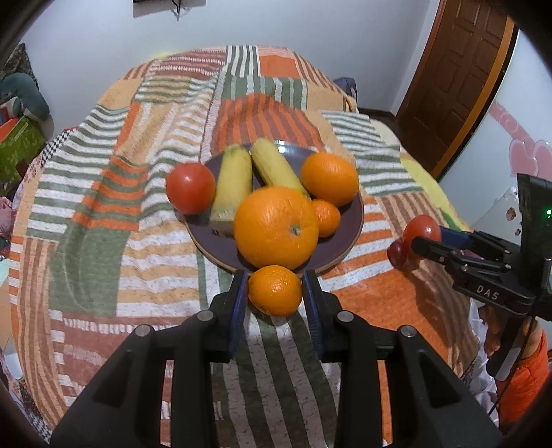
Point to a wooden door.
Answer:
[461,83]

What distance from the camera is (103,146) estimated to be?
25.1 centimetres

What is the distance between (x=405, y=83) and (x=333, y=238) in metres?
2.248

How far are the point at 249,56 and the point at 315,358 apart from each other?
699mm

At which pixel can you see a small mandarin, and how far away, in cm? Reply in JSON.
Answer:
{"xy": [274, 289], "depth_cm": 11.3}

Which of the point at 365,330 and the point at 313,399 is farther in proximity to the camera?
the point at 313,399

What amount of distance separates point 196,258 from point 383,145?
14.83 inches

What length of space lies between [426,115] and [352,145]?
1.888 meters

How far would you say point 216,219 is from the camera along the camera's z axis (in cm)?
17.8

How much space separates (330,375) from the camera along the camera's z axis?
0.120 m

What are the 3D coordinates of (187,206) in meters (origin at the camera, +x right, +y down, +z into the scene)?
(-0.078, -0.013, 0.174)

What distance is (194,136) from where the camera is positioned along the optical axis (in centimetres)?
28.1

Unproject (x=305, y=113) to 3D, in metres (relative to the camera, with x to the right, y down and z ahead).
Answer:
(0.055, -0.209, 0.367)

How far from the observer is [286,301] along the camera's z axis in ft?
0.371

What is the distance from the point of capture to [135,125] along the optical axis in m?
0.296

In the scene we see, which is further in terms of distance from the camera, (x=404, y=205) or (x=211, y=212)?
(x=404, y=205)

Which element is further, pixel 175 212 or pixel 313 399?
pixel 175 212

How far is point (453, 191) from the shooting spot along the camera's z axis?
95.2 centimetres

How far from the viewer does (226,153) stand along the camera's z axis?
0.774 feet

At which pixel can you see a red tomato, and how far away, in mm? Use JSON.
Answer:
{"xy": [190, 187], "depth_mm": 168}

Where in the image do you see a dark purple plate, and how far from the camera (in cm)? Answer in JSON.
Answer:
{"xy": [349, 237], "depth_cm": 19.7}
